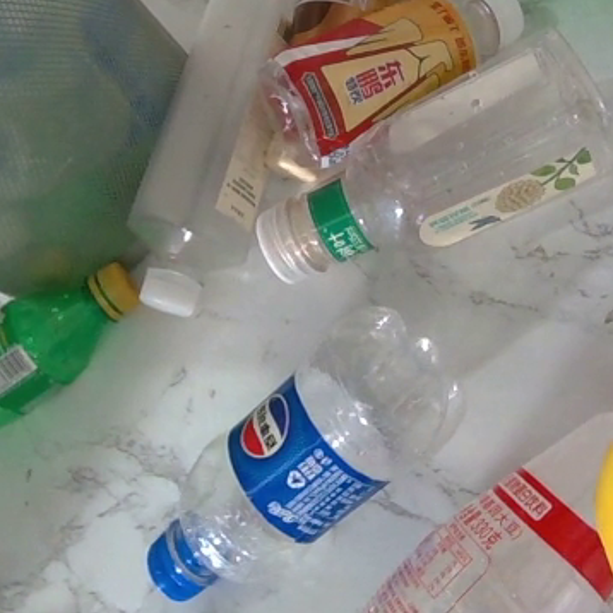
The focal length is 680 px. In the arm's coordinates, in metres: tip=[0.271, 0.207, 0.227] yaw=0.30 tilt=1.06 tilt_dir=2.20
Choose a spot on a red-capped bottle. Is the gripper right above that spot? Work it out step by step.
Red-capped bottle: pixel (541, 509)
Going straight down, the gripper lands at: (531, 556)
Gap right in the picture ≈ 0.005 m
Gap up in the picture ≈ 0.014 m
Picture right, in the arm's axes = (cos(yaw), sin(yaw)) = (cos(0.30), sin(0.30)) = (0.955, 0.296)
Picture up, in the arm's axes = (-sin(yaw), cos(yaw)) = (-0.296, 0.955)
Move = gap right × picture right + gap up × picture up = 0.005 × (0.955, 0.296) + 0.014 × (-0.296, 0.955) = (0.001, 0.015) m
Goal = tip + move = (0.271, 0.207) + (0.001, 0.015) = (0.272, 0.222) m
Distance to move = √(0.001² + 0.015²) = 0.015 m
Lined up (within 0.02 m)? 0.015 < 0.02, so yes
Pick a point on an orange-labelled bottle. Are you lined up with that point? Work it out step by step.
Orange-labelled bottle: pixel (379, 72)
Going straight down, the gripper lands at: (531, 556)
Gap right in the picture ≈ -0.024 m
Gap up in the picture ≈ 0.197 m
Picture right, in the arm's axes = (cos(yaw), sin(yaw)) = (cos(0.30), sin(0.30)) = (0.955, 0.296)
Picture up, in the arm's axes = (-sin(yaw), cos(yaw)) = (-0.296, 0.955)
Move = gap right × picture right + gap up × picture up = -0.024 × (0.955, 0.296) + 0.197 × (-0.296, 0.955) = (-0.081, 0.181) m
Goal = tip + move = (0.271, 0.207) + (-0.081, 0.181) = (0.190, 0.388) m
Distance to move = √((-0.081)² + 0.181²) = 0.198 m
Lined up (within 0.02 m)? 0.198 ≥ 0.02, so no
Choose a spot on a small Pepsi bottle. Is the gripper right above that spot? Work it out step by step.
Small Pepsi bottle: pixel (293, 475)
Going straight down, the gripper lands at: (531, 556)
Gap right in the picture ≈ -0.081 m
Gap up in the picture ≈ 0.031 m
Picture right, in the arm's axes = (cos(yaw), sin(yaw)) = (cos(0.30), sin(0.30)) = (0.955, 0.296)
Picture up, in the arm's axes = (-sin(yaw), cos(yaw)) = (-0.296, 0.955)
Move = gap right × picture right + gap up × picture up = -0.081 × (0.955, 0.296) + 0.031 × (-0.296, 0.955) = (-0.087, 0.006) m
Goal = tip + move = (0.271, 0.207) + (-0.087, 0.006) = (0.184, 0.213) m
Distance to move = √((-0.087)² + 0.006²) = 0.087 m
Lined up (within 0.02 m)? 0.087 ≥ 0.02, so no
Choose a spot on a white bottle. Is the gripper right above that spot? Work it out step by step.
White bottle: pixel (208, 124)
Going straight down, the gripper lands at: (531, 556)
Gap right in the picture ≈ -0.130 m
Gap up in the picture ≈ 0.219 m
Picture right, in the arm's axes = (cos(yaw), sin(yaw)) = (cos(0.30), sin(0.30)) = (0.955, 0.296)
Picture up, in the arm's axes = (-sin(yaw), cos(yaw)) = (-0.296, 0.955)
Move = gap right × picture right + gap up × picture up = -0.130 × (0.955, 0.296) + 0.219 × (-0.296, 0.955) = (-0.189, 0.171) m
Goal = tip + move = (0.271, 0.207) + (-0.189, 0.171) = (0.082, 0.378) m
Distance to move = √((-0.189)² + 0.171²) = 0.255 m
Lined up (within 0.02 m)? 0.255 ≥ 0.02, so no
